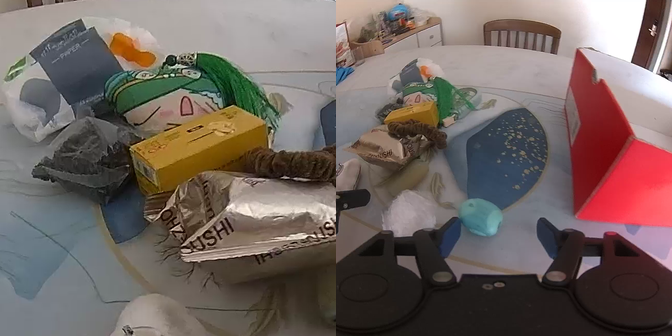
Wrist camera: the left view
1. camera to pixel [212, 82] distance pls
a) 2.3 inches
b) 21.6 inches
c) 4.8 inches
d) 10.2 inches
d) 10.2 inches
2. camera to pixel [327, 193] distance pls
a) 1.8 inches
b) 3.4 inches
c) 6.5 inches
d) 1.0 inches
c) 6.5 inches
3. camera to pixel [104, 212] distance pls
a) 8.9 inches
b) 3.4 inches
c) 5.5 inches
a) 8.9 inches
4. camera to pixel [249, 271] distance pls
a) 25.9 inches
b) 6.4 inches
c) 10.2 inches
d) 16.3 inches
b) 6.4 inches
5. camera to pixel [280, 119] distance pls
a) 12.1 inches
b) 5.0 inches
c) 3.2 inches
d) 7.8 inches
a) 12.1 inches
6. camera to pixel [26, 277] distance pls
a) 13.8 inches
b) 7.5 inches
b) 7.5 inches
